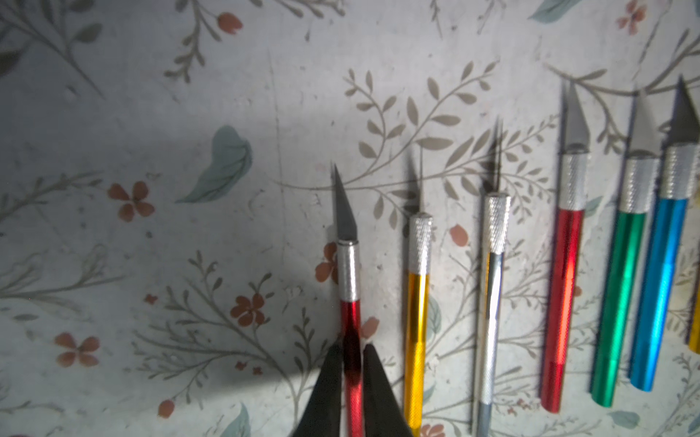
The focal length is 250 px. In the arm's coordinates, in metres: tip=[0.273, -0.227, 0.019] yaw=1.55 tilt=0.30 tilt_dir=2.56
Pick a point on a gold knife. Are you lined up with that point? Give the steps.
Gold knife: at (416, 321)
Going straight down, the gripper lands at: (349, 356)
Offset right in the image ≈ 0.025 m
Offset up in the image ≈ 0.015 m
Image right, in the arm's axes = (cos(yaw), sin(yaw)) = (cos(1.55), sin(1.55)) = (0.021, 1.000)
Image up, in the arm's axes = (-sin(yaw), cos(yaw)) = (-1.000, 0.021)
Move = offset right × image right + offset up × image up = 0.025 × (0.021, 1.000) + 0.015 × (-1.000, 0.021) = (-0.014, 0.025) m
New position = tip + move = (0.273, -0.227) + (-0.014, 0.025) = (0.259, -0.202) m
Length of the move = √((-0.014)² + 0.025²) = 0.029 m
Lined up (within 0.02 m)? 0.029 ≥ 0.02, so no
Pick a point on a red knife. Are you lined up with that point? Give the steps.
Red knife: at (350, 321)
Going straight down, the gripper lands at: (349, 356)
Offset right in the image ≈ 0.000 m
Offset up in the image ≈ 0.016 m
Image right, in the arm's axes = (cos(yaw), sin(yaw)) = (cos(1.55), sin(1.55)) = (0.021, 1.000)
Image up, in the arm's axes = (-sin(yaw), cos(yaw)) = (-1.000, 0.021)
Move = offset right × image right + offset up × image up = 0.000 × (0.021, 1.000) + 0.016 × (-1.000, 0.021) = (-0.016, 0.000) m
New position = tip + move = (0.273, -0.227) + (-0.016, 0.000) = (0.257, -0.227) m
Length of the move = √((-0.016)² + 0.000²) = 0.016 m
Lined up (within 0.02 m)? 0.016 < 0.02, so yes
